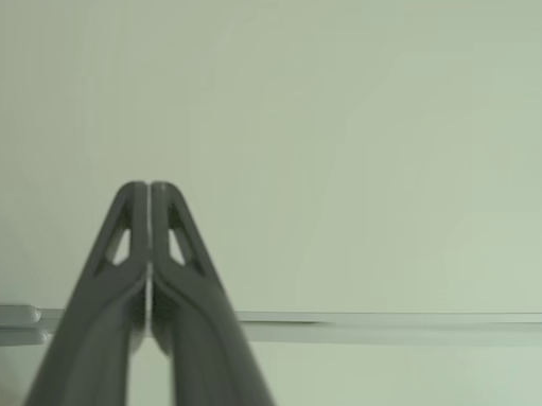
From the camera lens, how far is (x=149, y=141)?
0.65 meters

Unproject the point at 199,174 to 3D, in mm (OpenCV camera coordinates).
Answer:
(-93, -40, 695)

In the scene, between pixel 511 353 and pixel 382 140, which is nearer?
pixel 382 140

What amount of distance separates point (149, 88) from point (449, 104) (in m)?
0.35

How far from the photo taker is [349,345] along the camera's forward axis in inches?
38.20

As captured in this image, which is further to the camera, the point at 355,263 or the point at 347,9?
the point at 355,263

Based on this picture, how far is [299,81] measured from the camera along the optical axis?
2.021 feet

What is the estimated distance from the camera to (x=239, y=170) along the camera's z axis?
69.7 centimetres

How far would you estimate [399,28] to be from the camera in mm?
586

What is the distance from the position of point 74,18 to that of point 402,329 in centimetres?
73.2

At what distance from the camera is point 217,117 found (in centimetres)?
63.8

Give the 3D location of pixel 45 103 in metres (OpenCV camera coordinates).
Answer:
(-0.273, -0.124, 0.590)

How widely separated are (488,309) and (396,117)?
427 mm

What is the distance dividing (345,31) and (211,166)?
233 mm

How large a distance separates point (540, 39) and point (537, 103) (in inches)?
3.26

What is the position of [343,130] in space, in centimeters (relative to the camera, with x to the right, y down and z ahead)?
(8.6, -9.1, 67.0)

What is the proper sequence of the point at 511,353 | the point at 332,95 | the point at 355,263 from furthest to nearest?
the point at 511,353 > the point at 355,263 > the point at 332,95

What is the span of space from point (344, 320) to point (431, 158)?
347 millimetres

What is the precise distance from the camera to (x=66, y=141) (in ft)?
2.07

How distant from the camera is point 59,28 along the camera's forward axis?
532mm

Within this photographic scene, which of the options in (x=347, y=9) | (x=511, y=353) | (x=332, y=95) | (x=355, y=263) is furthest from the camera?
(x=511, y=353)

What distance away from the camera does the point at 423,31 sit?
23.24 inches

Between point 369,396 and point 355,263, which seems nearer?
point 355,263
